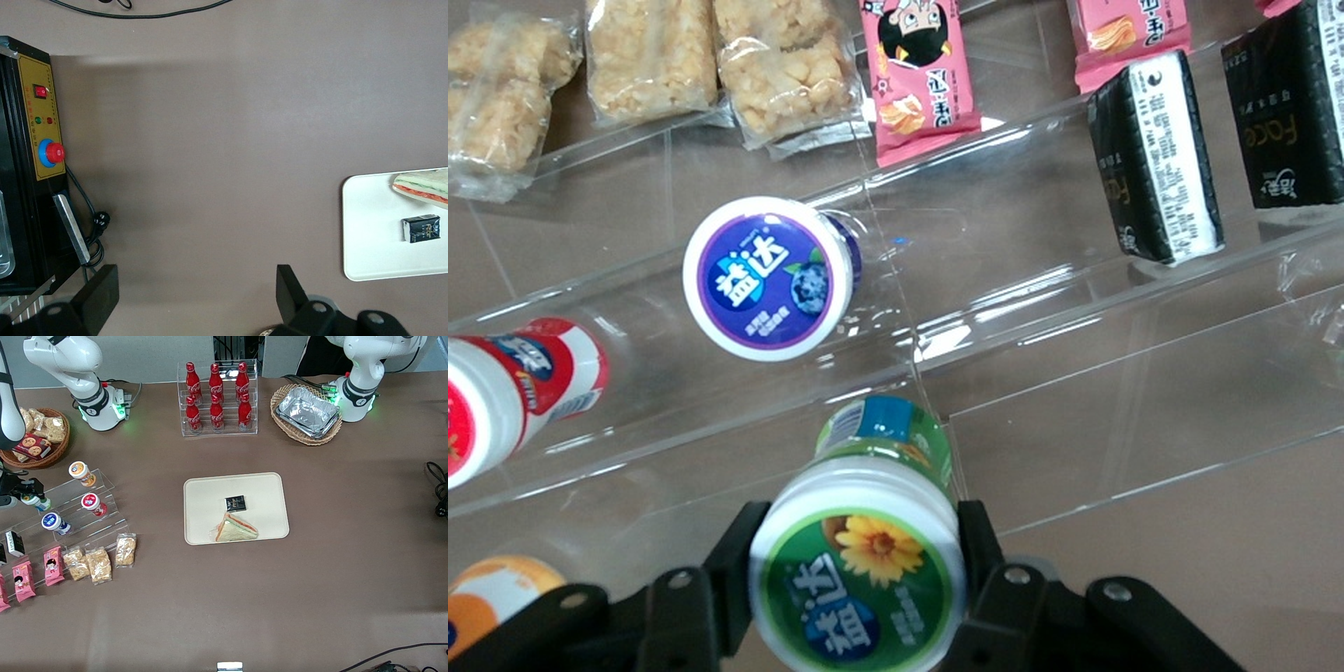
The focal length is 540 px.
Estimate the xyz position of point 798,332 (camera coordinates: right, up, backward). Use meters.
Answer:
(-0.034, 0.001, -0.179)

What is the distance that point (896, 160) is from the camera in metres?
0.28

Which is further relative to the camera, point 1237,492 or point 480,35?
point 1237,492

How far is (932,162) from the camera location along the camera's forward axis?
13.00 inches

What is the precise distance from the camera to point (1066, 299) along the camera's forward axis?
34.3 cm

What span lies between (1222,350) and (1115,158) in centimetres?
19.9

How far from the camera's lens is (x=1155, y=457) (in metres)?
0.36

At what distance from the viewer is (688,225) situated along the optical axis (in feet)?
1.12

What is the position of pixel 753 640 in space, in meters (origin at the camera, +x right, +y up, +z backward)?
(-0.109, -0.224, -0.394)

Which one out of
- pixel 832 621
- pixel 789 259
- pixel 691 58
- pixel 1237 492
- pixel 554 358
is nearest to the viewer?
pixel 832 621

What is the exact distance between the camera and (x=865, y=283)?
13.53 inches

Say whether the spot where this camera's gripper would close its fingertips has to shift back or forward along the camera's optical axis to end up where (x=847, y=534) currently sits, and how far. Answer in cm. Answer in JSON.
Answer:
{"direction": "back", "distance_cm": 3.1}

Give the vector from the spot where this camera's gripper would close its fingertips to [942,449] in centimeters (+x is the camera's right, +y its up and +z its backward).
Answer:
(2.4, 1.3, -3.9)

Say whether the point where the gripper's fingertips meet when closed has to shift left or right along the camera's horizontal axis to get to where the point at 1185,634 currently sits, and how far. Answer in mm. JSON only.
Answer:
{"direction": "right", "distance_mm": 56}

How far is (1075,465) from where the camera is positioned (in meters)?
0.36

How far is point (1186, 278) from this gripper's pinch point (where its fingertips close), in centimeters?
14.6

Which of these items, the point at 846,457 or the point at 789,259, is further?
the point at 789,259

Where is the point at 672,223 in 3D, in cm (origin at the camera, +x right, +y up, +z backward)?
(-14.5, 7.2, -34.0)

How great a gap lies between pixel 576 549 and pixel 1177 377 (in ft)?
1.14

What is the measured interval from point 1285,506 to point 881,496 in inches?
14.46

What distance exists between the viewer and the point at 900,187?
333mm

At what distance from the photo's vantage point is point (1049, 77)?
32.0 centimetres

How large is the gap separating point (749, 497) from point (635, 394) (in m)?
0.10

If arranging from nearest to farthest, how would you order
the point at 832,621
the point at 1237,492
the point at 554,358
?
the point at 832,621 < the point at 554,358 < the point at 1237,492

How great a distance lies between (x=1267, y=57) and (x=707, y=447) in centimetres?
36.5

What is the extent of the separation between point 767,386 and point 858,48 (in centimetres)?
21.2

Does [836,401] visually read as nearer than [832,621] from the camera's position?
No
